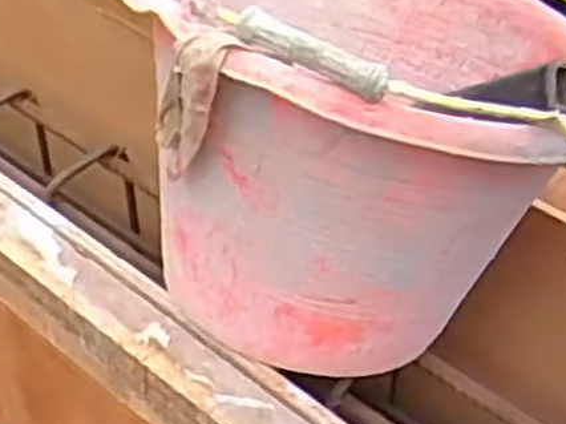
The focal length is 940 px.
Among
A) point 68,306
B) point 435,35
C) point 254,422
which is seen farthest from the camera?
point 435,35

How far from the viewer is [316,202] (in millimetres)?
472

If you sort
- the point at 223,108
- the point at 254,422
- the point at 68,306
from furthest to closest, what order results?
1. the point at 68,306
2. the point at 254,422
3. the point at 223,108

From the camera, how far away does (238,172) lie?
48.8 centimetres

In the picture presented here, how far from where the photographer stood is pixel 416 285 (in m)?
0.51

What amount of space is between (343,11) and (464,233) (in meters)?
0.23

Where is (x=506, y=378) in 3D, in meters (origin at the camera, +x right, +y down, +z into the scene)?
(0.165, 0.123, 0.695)

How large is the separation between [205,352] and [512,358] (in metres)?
0.25

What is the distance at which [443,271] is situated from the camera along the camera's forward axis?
1.675ft

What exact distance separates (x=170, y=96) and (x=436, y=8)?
24.3 cm

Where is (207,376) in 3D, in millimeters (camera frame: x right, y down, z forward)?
(-44, 98, 550)

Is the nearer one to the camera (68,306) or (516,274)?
(68,306)

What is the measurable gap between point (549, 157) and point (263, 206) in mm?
143

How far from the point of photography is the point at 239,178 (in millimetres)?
490

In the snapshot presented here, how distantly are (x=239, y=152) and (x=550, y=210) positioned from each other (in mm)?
247

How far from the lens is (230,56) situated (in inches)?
16.97

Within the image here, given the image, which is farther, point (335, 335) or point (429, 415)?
point (429, 415)

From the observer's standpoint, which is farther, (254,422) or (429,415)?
(429,415)

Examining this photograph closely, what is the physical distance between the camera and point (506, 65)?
617mm

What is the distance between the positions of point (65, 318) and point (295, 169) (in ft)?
0.70

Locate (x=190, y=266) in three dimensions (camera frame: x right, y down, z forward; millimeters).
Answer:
(-55, 32, 556)

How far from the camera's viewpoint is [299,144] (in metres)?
0.46

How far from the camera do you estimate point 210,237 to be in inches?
20.81
